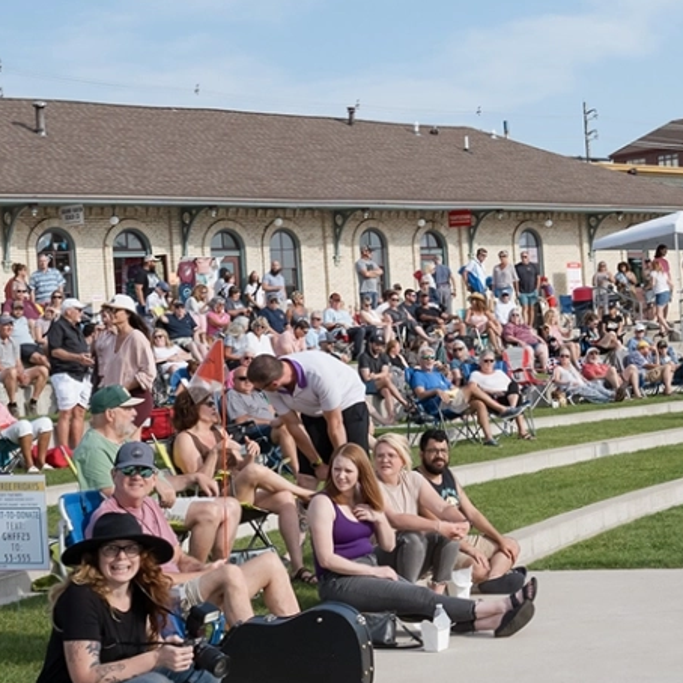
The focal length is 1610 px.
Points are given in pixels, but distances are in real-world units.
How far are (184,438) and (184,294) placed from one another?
1727cm

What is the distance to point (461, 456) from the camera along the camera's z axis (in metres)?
18.5

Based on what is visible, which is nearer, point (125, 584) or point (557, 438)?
point (125, 584)

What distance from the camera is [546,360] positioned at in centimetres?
2758

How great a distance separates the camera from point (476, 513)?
10566 mm

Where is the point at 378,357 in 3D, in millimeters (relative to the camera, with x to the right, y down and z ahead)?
(532, 229, 23415)

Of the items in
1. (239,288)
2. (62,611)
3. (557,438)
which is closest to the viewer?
(62,611)

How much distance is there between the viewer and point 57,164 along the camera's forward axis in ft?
113

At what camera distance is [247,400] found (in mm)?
17043

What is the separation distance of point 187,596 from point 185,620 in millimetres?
719

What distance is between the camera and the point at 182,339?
23603 mm

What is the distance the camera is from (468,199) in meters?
40.4

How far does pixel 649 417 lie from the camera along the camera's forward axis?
958 inches

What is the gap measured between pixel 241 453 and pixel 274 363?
2.25 m

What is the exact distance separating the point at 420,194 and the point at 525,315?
276 inches

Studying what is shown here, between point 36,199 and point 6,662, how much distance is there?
24910mm

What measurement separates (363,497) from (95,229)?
25.5 m

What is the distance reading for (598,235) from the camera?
44389 mm

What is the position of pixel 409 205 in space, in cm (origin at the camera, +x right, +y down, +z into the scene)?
(163, -325, 3871)

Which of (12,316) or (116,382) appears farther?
(12,316)

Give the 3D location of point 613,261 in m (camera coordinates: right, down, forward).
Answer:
(7.61, -2.26, 45.79)

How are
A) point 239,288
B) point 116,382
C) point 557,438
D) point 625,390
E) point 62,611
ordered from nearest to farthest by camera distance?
point 62,611 → point 116,382 → point 557,438 → point 625,390 → point 239,288

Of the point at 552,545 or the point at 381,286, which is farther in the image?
the point at 381,286
